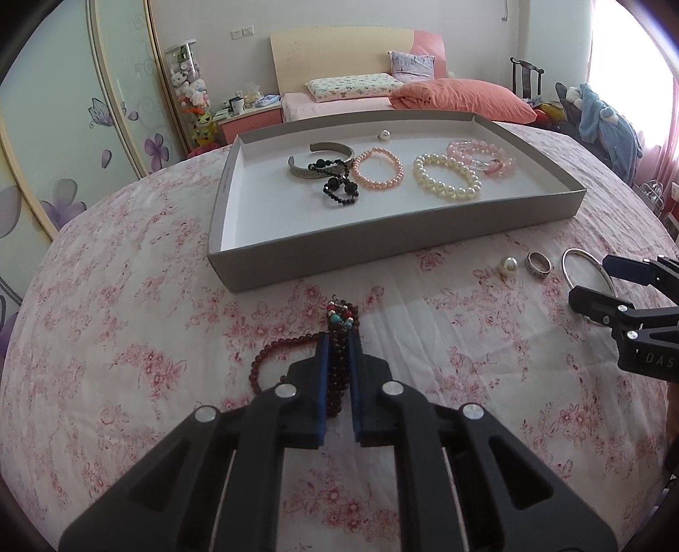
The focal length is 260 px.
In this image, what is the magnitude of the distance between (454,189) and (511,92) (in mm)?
1457

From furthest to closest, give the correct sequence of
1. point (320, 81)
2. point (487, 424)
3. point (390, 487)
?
1. point (320, 81)
2. point (390, 487)
3. point (487, 424)

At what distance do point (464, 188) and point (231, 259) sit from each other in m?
0.20

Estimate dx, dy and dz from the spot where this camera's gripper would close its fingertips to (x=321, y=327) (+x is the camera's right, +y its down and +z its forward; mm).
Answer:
(-9, -8, 5)

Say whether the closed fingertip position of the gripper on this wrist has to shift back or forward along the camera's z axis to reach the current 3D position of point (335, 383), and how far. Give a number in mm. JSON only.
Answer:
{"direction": "back", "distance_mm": 21}

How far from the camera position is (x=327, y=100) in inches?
55.27

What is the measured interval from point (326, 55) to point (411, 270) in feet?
7.03

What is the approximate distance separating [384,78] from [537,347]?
202.4 centimetres

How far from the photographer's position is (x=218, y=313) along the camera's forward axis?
0.14 meters

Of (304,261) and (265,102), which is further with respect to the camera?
(265,102)

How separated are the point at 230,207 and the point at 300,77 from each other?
2.02 meters

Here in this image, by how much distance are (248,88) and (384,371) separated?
7.291ft

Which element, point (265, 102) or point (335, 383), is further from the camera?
point (265, 102)

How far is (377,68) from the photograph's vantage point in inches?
62.73

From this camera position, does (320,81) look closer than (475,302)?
No

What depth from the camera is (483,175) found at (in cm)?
22.1

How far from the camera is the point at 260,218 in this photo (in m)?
0.20

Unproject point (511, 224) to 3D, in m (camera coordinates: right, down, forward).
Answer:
(0.131, -0.040, 0.163)

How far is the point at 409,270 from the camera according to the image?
6.04 inches

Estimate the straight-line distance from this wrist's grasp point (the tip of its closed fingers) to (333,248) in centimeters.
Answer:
5.1

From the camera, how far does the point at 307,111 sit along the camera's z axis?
131.4 cm

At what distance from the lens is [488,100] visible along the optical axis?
0.88m

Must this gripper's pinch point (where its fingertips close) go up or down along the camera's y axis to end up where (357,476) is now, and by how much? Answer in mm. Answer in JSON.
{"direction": "down", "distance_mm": 50}

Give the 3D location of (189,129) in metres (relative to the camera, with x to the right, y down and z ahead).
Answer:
(-1.186, -1.168, 1.574)

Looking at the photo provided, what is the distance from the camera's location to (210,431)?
0.05 meters

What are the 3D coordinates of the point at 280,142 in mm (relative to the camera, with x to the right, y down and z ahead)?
(-66, -154, 266)

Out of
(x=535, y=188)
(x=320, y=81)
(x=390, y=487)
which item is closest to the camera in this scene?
(x=390, y=487)
